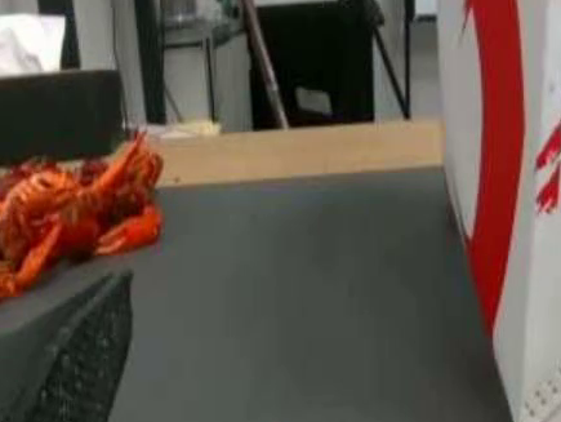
Camera distance of point x=435, y=261? No need to be exact. Answer: 38 cm.
whether point x=88, y=132 is farther from the viewer than point x=152, y=180
Yes or no? Answer: Yes.
the depth at point x=284, y=62? No need to be exact. Answer: 287 cm.
Tell me if point x=10, y=223 is farther away than point x=316, y=360. Yes or no? Answer: Yes.
